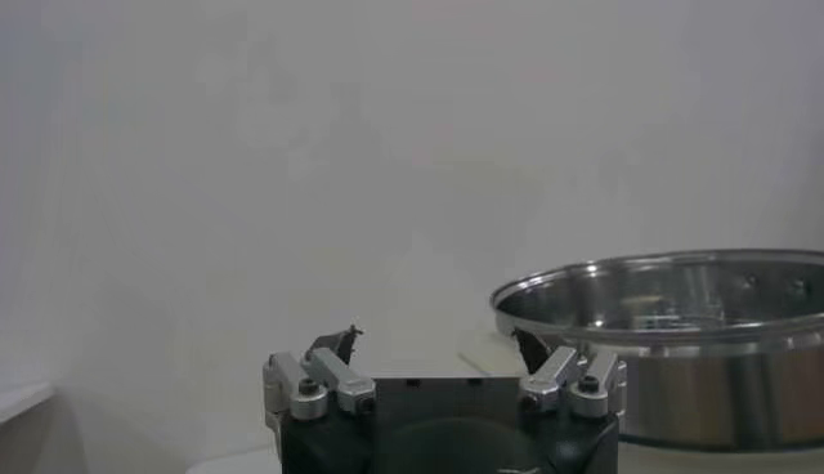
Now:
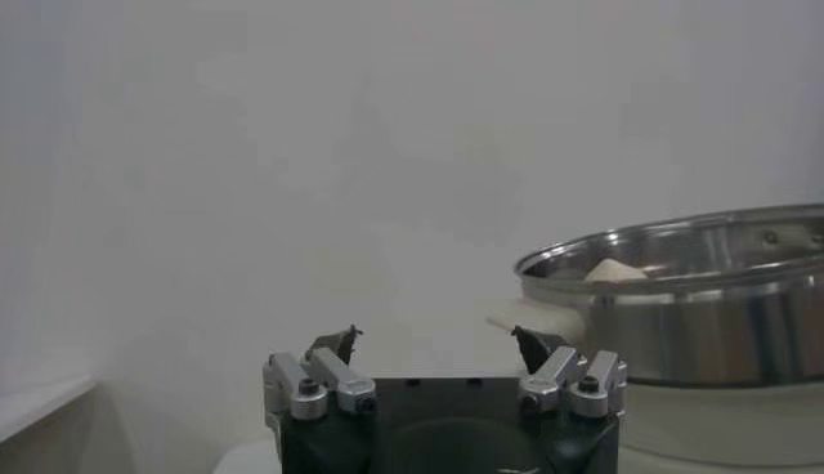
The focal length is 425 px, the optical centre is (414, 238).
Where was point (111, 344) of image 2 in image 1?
[73, 351]
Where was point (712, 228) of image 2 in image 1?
[693, 266]
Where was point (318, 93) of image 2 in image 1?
[302, 101]
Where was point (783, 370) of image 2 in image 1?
[759, 435]
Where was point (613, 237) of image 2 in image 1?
[592, 269]
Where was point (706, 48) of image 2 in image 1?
[696, 75]
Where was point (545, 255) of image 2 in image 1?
[522, 285]
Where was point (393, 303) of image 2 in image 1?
[370, 319]
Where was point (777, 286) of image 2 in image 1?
[755, 347]
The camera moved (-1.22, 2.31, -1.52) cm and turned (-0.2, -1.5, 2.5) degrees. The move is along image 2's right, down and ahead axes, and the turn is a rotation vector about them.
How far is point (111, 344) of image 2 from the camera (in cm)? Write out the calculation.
In image 1: (73, 351)
Lens distortion: small
Without the rotation = (73, 351) rotated by (0.2, 1.5, -2.5) degrees = (96, 361)
Shift in y = 361 - 344 = 17 px
Pixels from centre = 361 - 238 = 123 px
Depth = (focal length × move down - pixels from centre × move ahead) / shift = (425 × 2.31 - 123 × (-1.52)) / 17 = (981.75 - (-186.96)) / 17 = 1168.71 / 17 = 68.7 cm
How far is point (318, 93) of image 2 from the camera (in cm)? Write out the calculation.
In image 1: (302, 101)
Lens distortion: small
Without the rotation = (302, 101) rotated by (0.2, 1.5, -2.5) degrees = (308, 105)
Shift in y = 105 - 93 = 12 px
Pixels from centre = 105 - 238 = -133 px
Depth = (focal length × move down - pixels from centre × move ahead) / shift = (425 × 2.31 - (-133) × (-1.52)) / 12 = (981.75 - 202.16) / 12 = 779.59 / 12 = 65.0 cm
